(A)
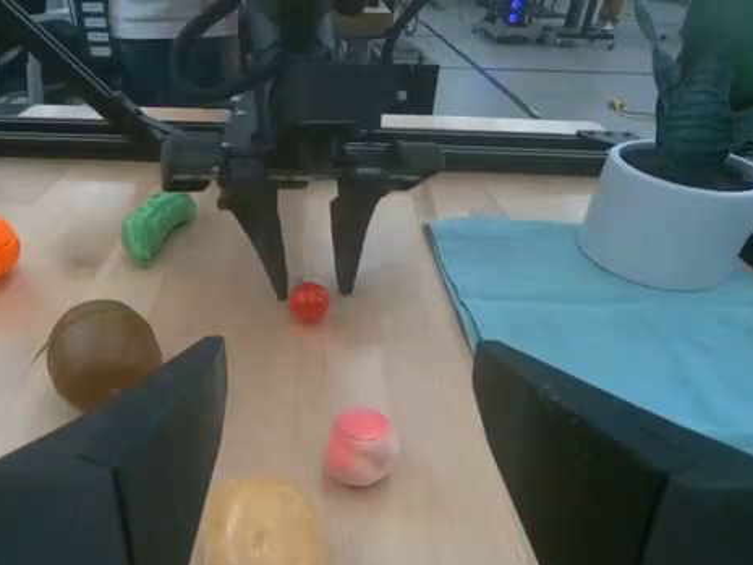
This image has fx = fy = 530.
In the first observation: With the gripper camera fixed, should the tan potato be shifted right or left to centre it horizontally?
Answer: right
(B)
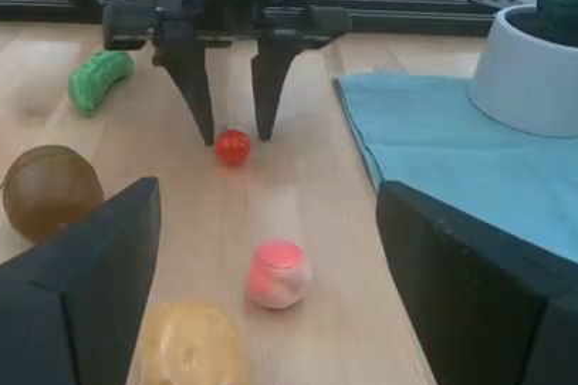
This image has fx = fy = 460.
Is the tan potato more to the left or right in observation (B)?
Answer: left
